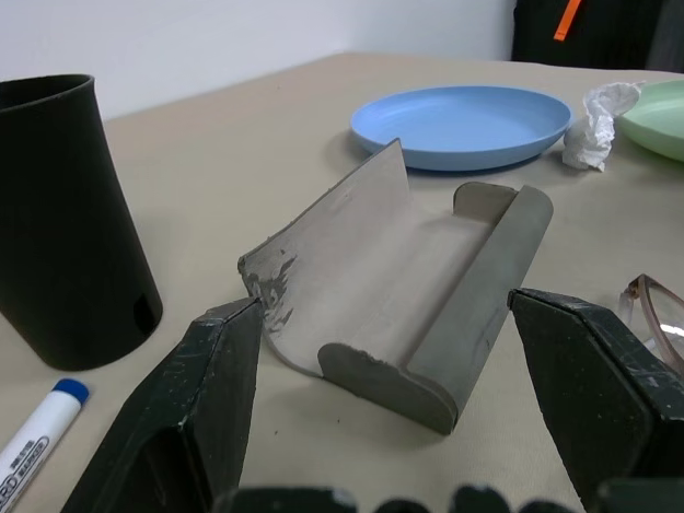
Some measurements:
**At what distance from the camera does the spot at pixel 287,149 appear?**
42.6 cm.

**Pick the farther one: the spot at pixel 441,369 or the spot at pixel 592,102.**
The spot at pixel 592,102.

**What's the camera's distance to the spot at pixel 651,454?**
6.0 cm.

